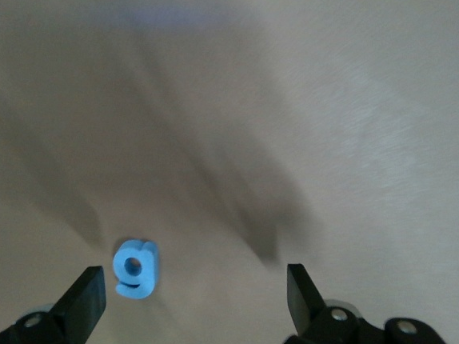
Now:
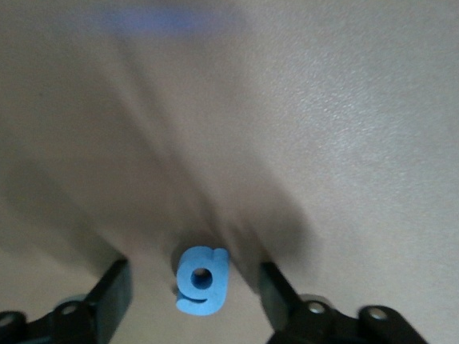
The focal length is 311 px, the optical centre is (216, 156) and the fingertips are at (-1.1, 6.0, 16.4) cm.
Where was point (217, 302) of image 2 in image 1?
[148, 288]
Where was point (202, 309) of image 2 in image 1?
[137, 293]
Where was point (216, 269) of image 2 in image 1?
[144, 259]
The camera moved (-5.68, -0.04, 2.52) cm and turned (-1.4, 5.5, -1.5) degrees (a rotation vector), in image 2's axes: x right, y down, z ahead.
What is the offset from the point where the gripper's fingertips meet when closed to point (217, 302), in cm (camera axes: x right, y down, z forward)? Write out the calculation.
Match in image 1: (148, 288)
Lens distortion: small
Corrected for the turn = (148, 288) rotated by (1.4, -5.5, 1.5) degrees = (113, 280)
Disparity in x = 113 − 217 = -104 px
Pixels from centre = 113 − 216 = -103 px
Depth = (focal length × move right − pixels from centre × move ahead) ÷ disparity = (311 × (-5.68) − (-103) × 2.52) ÷ (-104) = (-1766.48 − (-259.56)) ÷ (-104) = -1506.92 ÷ (-104) = 14.5 cm
Right of the camera = (x − centre x) × depth ÷ focal length = (217 − 216) × 14.5 ÷ 311 = 0.0 cm
Down from the camera = (y − centre y) × depth ÷ focal length = (302 − 156) × 14.5 ÷ 311 = 6.8 cm
Offset = (right, down, depth) − fingertips = (0.0, 6.8, 14.5) − (-1.1, 6.0, 16.4) = (1.1, 0.8, -1.9) cm
Would closing now pinch that exact spot? yes
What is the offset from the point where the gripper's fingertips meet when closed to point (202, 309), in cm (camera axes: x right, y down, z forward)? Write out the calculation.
Match in image 1: (137, 293)
Lens distortion: small
Corrected for the turn = (137, 293) rotated by (1.4, -5.5, 1.5) degrees = (102, 285)
Disparity in x = 102 − 202 = -100 px
Pixels from centre = 102 − 216 = -114 px
Depth = (focal length × move right − pixels from centre × move ahead) ÷ disparity = (311 × (-5.68) − (-114) × 2.52) ÷ (-100) = (-1766.48 − (-287.28)) ÷ (-100) = -1479.2 ÷ (-100) = 14.8 cm
Right of the camera = (x − centre x) × depth ÷ focal length = (202 − 216) × 14.8 ÷ 311 = -0.7 cm
Down from the camera = (y − centre y) × depth ÷ focal length = (309 − 156) × 14.8 ÷ 311 = 7.3 cm
Offset = (right, down, depth) − fingertips = (-0.7, 7.3, 14.8) − (-1.1, 6.0, 16.4) = (0.4, 1.3, -1.6) cm
Would closing now pinch that exact spot? maybe
